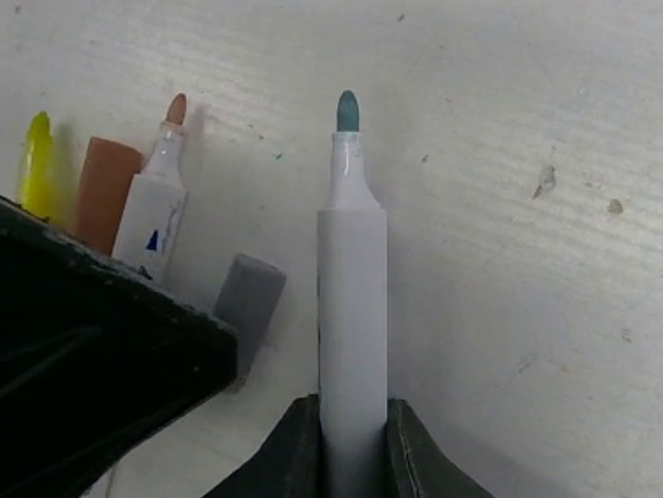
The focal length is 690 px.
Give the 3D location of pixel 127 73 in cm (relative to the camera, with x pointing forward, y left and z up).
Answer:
(17.1, 4.9, 4.2)

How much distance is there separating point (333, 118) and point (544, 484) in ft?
0.300

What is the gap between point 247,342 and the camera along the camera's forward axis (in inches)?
6.26

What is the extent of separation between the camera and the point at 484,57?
149mm

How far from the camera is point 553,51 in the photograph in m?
0.145

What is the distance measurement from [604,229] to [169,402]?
9.2 cm

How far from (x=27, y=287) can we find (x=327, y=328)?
0.173 feet

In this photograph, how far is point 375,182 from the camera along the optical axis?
0.154 m

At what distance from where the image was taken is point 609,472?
0.137m

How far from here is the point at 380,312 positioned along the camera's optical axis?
127mm

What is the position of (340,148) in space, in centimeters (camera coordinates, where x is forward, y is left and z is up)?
(13.2, -0.2, 1.9)

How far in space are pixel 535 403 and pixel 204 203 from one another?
8.6 centimetres

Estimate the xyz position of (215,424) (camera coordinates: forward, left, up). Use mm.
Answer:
(160, 27, -41)

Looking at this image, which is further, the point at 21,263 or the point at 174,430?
the point at 174,430

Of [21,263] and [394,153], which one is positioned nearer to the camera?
[21,263]

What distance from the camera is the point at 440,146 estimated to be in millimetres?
150

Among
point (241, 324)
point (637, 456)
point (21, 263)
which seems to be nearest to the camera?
point (21, 263)

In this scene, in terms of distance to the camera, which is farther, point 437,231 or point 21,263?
point 437,231

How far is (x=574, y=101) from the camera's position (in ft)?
0.470

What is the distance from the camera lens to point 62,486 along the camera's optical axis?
10.7 cm

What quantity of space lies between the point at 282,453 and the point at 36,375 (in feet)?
0.123

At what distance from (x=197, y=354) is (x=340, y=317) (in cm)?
2.7

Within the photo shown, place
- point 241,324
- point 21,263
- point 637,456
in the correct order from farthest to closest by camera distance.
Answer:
point 241,324, point 637,456, point 21,263
